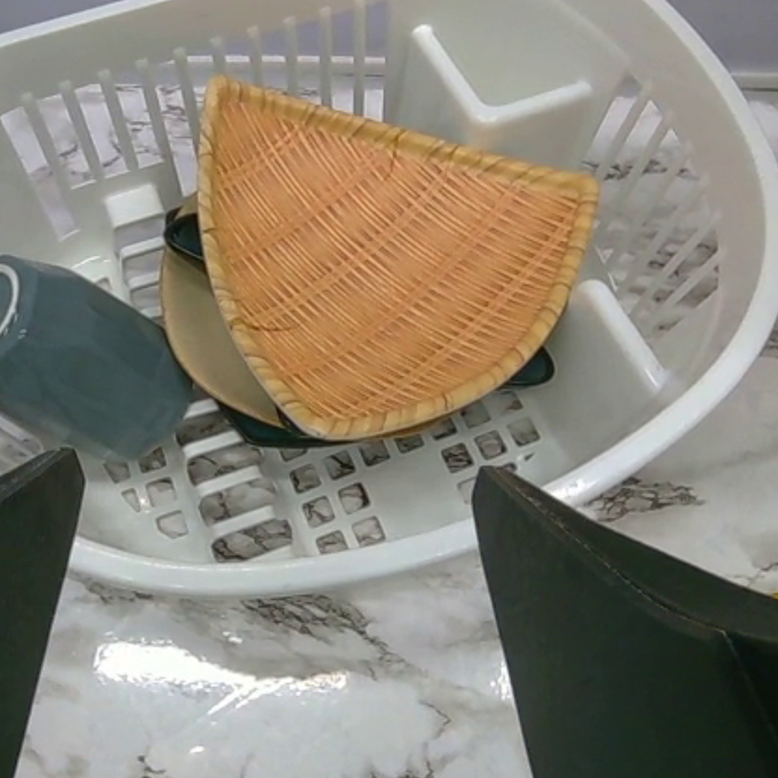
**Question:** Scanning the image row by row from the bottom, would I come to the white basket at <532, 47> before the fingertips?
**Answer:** no

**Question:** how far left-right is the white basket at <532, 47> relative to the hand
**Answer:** right by 5.7 inches

